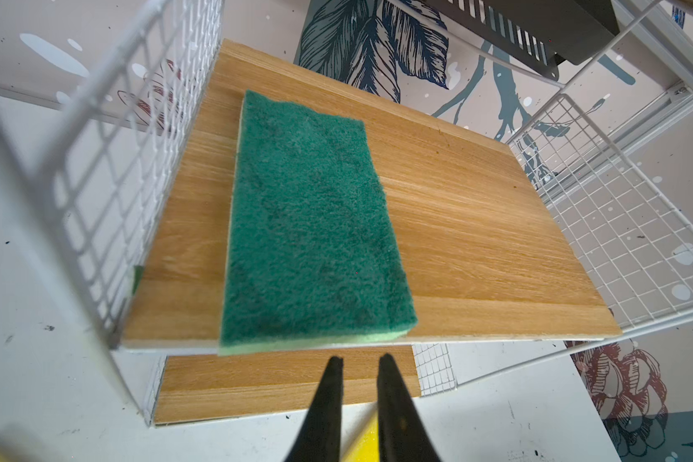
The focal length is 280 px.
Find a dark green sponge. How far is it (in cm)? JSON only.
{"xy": [315, 284], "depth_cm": 10.2}
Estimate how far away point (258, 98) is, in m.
0.14
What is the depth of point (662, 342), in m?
0.49
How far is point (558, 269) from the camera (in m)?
0.21
